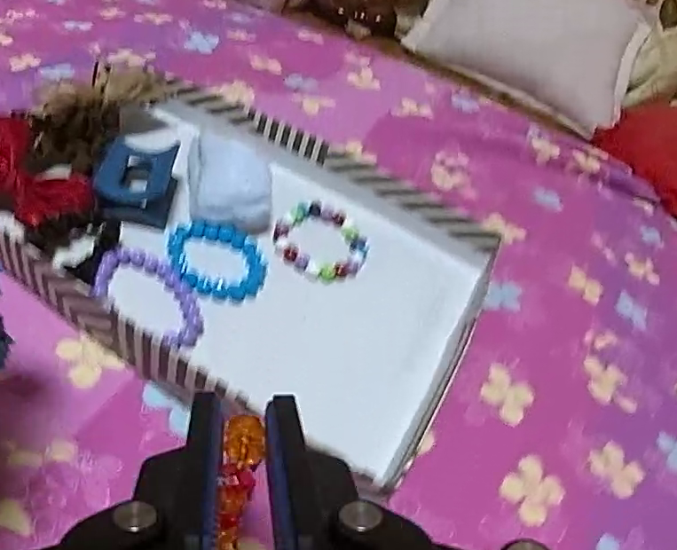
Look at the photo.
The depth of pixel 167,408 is twenty-five centimetres.
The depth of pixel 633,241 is fifty-three centimetres.
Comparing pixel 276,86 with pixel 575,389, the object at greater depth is pixel 276,86.
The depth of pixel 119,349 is twenty-five centimetres.
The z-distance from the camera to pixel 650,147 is seventy-two centimetres.
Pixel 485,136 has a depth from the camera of fifty-five centimetres.
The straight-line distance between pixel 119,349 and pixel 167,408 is four centimetres.
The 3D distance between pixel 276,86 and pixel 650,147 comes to fifty-seven centimetres.
